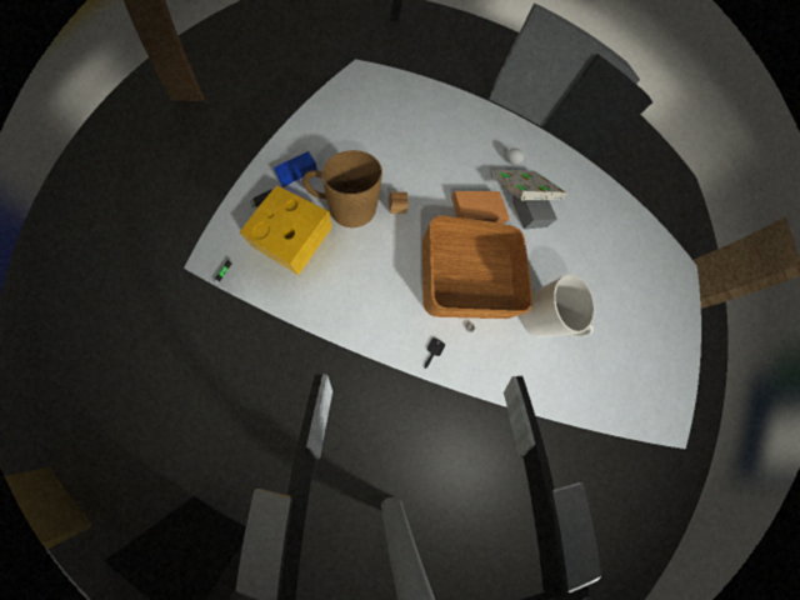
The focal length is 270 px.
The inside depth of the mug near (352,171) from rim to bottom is 94 mm.
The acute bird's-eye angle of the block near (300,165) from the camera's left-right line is 33°.
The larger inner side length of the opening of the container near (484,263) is 158 mm.
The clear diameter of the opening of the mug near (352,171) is 81 mm.
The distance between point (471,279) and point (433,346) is 129 mm.
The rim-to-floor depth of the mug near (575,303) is 95 mm.
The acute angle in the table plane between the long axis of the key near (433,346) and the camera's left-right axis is 60°.
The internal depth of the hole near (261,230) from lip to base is 3 mm.
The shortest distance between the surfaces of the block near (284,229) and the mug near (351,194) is 9 mm.
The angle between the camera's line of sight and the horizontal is 75°.
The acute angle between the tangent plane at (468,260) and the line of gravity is 90°.
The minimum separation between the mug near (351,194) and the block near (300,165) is 59 mm.
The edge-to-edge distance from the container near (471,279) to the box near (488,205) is 17 mm.
